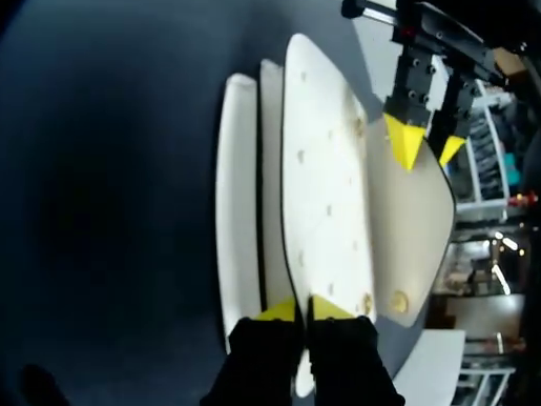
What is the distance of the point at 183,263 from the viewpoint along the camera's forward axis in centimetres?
11.7

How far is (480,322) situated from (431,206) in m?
4.425

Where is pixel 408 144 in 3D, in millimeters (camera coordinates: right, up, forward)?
(94, 42, 131)

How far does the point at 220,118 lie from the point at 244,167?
0.129 feet

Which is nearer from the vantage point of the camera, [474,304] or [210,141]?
[210,141]

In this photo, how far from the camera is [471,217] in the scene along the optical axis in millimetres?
1768

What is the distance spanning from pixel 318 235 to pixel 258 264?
0.044 meters

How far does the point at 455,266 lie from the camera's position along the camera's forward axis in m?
2.795

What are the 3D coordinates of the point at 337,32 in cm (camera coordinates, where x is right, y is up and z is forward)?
(10.7, 31.3, 30.5)

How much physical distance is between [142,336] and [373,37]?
1.889 feet

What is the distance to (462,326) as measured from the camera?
2354mm

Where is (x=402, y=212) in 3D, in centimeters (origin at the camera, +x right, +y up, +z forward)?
(10.4, -0.7, 15.5)

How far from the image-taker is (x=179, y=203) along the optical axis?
12.1cm

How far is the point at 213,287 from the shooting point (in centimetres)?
12.6

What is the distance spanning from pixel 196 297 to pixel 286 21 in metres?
0.297

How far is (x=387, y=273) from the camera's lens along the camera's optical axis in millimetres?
164

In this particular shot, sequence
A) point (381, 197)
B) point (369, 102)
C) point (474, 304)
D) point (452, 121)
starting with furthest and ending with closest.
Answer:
point (474, 304)
point (369, 102)
point (381, 197)
point (452, 121)

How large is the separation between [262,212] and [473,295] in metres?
4.367

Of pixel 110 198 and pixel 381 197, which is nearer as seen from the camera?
pixel 110 198

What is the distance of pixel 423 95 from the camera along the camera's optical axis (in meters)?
0.111

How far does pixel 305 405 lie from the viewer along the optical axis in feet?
0.504

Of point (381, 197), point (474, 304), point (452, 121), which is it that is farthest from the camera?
point (474, 304)

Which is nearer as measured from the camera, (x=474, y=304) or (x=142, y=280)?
(x=142, y=280)
